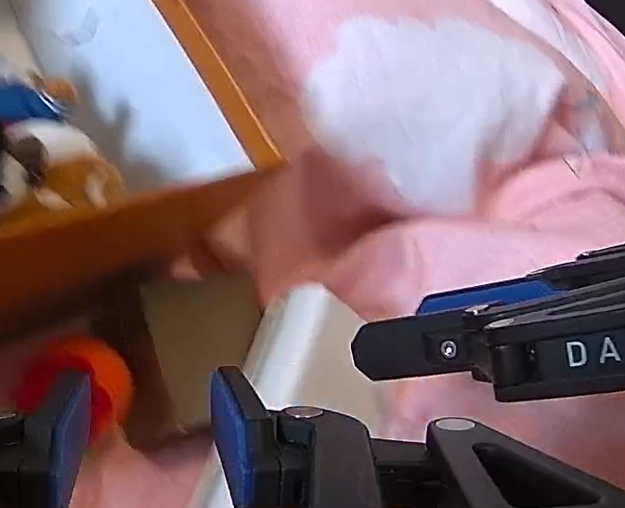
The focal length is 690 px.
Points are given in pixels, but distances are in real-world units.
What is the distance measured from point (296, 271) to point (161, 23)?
141 mm

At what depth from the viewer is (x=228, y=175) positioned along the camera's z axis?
255 millimetres

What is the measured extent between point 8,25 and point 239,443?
34.5cm

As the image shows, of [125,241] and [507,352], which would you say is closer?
[507,352]

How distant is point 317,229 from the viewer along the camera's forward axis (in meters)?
0.356

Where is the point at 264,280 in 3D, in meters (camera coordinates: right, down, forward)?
(-0.024, 0.013, 0.347)

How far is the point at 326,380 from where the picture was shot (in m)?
0.268

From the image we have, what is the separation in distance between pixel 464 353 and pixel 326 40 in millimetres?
217

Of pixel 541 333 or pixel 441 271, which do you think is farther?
pixel 441 271

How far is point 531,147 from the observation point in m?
0.392

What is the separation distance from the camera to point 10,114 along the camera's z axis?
28.1 centimetres

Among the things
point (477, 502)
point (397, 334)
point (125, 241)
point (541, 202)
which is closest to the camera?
point (477, 502)

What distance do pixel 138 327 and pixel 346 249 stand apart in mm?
133

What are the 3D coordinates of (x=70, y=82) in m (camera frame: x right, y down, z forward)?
(-0.130, -0.094, 0.352)

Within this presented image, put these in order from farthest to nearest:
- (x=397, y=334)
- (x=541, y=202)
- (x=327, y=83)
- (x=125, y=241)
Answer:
(x=541, y=202) → (x=327, y=83) → (x=125, y=241) → (x=397, y=334)

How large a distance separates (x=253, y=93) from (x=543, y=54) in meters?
0.185

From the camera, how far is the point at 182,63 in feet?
0.973

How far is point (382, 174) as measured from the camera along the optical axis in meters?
0.350

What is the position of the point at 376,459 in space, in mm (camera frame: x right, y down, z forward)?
(10, 29, 98)

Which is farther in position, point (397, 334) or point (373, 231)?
point (373, 231)

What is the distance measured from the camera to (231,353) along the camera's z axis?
0.283 meters

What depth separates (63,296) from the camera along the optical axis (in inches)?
10.50

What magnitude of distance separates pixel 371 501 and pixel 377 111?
28.6 centimetres
